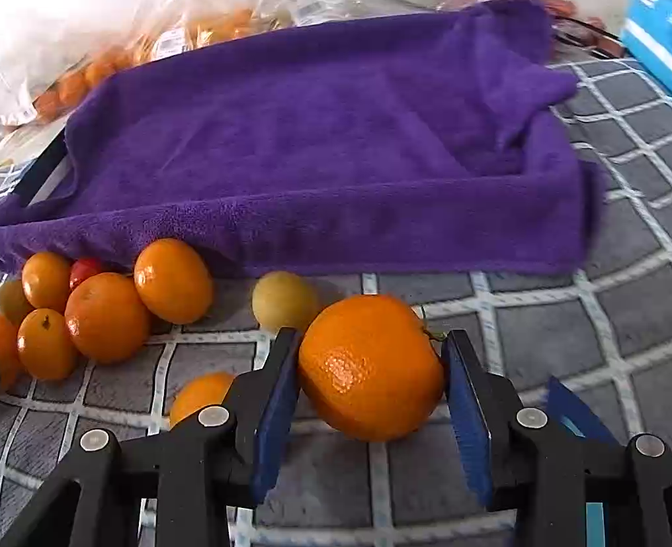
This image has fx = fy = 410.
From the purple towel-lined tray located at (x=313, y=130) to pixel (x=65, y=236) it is 15 centimeters.
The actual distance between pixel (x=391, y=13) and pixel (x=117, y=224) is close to 28 centimeters.
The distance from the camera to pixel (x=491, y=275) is 15 centimeters.
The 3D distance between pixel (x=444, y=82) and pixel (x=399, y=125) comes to 6 centimeters.
